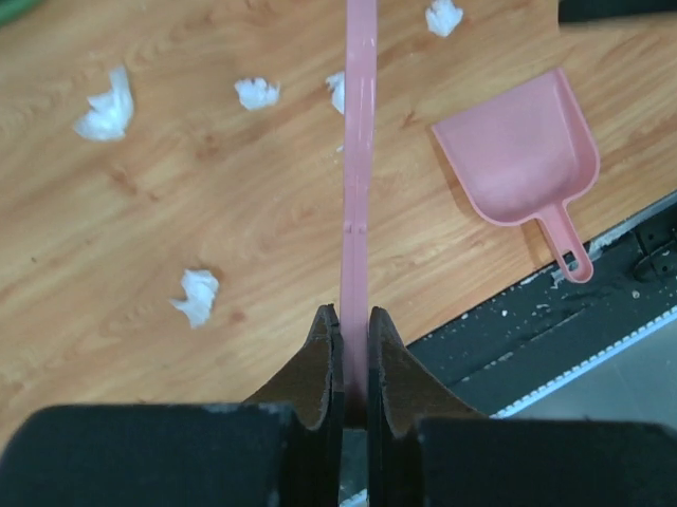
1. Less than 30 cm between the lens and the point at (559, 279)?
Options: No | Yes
No
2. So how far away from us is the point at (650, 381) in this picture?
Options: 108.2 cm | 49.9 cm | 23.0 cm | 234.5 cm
49.9 cm
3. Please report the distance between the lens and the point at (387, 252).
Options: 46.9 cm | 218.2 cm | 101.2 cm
46.9 cm
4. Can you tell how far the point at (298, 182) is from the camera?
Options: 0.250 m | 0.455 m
0.455 m
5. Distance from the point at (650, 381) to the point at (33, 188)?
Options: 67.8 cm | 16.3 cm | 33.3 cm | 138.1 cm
67.8 cm
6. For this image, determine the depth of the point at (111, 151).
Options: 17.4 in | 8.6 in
17.4 in
